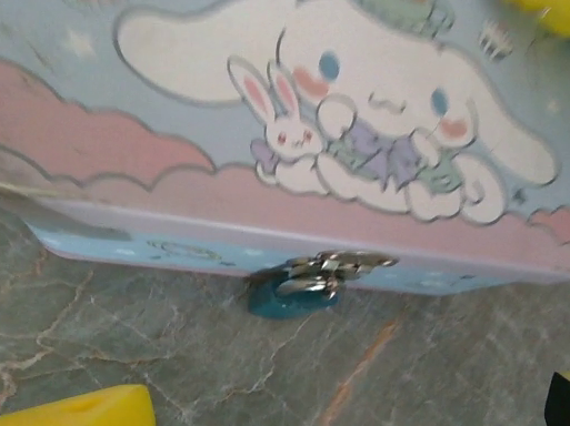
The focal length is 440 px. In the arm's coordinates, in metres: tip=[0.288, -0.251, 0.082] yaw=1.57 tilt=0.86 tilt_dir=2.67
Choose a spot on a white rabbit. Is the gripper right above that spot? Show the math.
White rabbit: at (292, 143)
Spot straight below the gripper: (255, 383)
Gap right in the picture ≈ -0.014 m (measured in the arm's xy plane; from this camera angle, the point appears right of the landing spot)
Gap up in the picture ≈ 0.056 m
Picture right, in the arm's axes = (cos(yaw), sin(yaw)) = (cos(1.57), sin(1.57)) = (0.001, 1.000)
Picture up, in the arm's axes = (-sin(yaw), cos(yaw)) = (-1.000, 0.001)
Move = gap right * picture right + gap up * picture up = -0.014 * (0.001, 1.000) + 0.056 * (-1.000, 0.001) = (-0.056, -0.014) m
New position = tip + move = (0.288, -0.251) + (-0.056, -0.014) = (0.232, -0.265) m
Length of the move = sqrt((-0.056)^2 + (-0.014)^2) = 0.058 m
Lined up (within 0.02 m)? 0.058 >= 0.02, so no
